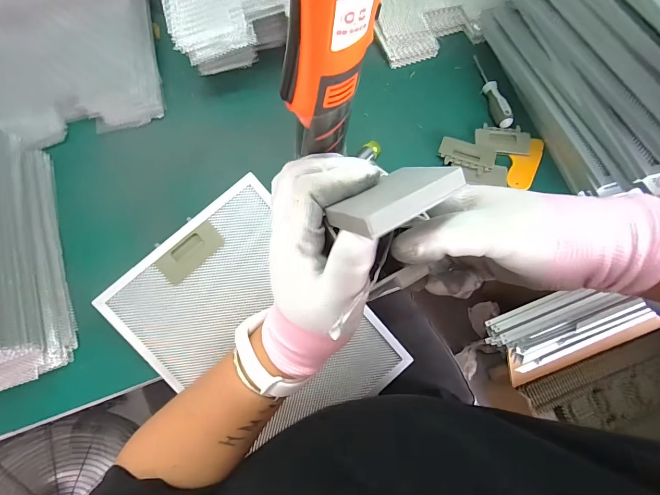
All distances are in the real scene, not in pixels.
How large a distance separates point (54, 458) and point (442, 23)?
123.9cm

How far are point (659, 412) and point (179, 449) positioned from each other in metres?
1.032

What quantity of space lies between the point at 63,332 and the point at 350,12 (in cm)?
52.1

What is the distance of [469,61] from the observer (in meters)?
0.629

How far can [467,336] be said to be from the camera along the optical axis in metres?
1.208

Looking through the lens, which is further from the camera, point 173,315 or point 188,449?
point 173,315

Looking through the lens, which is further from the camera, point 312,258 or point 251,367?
point 251,367

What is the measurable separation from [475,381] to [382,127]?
0.869m

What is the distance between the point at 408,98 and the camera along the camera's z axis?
1.998ft

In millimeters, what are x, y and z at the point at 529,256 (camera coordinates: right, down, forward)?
(103, 5, 182)

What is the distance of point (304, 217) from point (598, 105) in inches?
17.01

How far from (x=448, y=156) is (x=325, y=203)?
41.4 centimetres

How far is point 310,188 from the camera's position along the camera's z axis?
0.648ft

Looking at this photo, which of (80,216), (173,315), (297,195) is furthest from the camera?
(80,216)

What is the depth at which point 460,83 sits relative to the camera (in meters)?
0.616

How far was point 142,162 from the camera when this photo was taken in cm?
64.8

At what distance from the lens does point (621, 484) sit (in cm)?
19.3

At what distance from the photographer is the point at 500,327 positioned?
66.9 centimetres

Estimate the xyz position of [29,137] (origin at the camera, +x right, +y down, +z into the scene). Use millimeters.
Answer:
(-472, -172, 552)

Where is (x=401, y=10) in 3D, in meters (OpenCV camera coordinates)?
(0.129, -0.425, 0.631)

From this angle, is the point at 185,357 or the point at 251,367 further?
the point at 185,357

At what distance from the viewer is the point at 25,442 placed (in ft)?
2.595

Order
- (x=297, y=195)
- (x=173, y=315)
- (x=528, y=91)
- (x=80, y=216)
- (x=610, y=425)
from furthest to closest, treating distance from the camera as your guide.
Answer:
(x=610, y=425) > (x=80, y=216) > (x=528, y=91) > (x=173, y=315) > (x=297, y=195)
